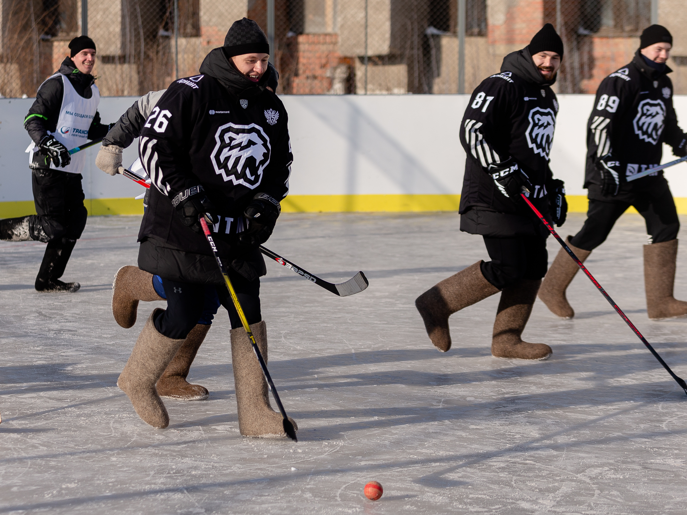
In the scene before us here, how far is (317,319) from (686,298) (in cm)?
245

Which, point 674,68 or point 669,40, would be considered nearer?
point 669,40

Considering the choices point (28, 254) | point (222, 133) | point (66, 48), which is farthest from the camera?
point (66, 48)

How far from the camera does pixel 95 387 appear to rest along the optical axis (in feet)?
24.0

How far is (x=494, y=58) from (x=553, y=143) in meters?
5.01

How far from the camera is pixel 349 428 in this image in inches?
253

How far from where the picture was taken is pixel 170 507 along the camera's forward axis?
497cm

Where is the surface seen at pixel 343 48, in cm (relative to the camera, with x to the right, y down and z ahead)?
(1, -301, 2767)

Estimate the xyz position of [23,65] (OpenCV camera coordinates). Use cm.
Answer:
(-343, -206, 2059)

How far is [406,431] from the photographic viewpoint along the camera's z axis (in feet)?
20.9

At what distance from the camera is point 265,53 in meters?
6.03

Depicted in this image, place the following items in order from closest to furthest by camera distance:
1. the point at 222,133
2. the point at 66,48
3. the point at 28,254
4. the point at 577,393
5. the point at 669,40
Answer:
the point at 222,133
the point at 577,393
the point at 669,40
the point at 28,254
the point at 66,48

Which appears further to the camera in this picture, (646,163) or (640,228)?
(640,228)

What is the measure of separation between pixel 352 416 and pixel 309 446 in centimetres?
69

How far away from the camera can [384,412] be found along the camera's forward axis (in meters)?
6.81

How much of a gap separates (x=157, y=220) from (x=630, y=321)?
226 cm

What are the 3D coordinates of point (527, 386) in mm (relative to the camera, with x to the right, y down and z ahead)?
(722, 508, 7530)

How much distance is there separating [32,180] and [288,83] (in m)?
13.9

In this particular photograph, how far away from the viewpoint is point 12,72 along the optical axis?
1956cm

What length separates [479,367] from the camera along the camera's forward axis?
26.7ft

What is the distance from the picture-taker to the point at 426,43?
26.5 m

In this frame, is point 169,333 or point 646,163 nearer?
point 169,333

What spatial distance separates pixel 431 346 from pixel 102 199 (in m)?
10.3
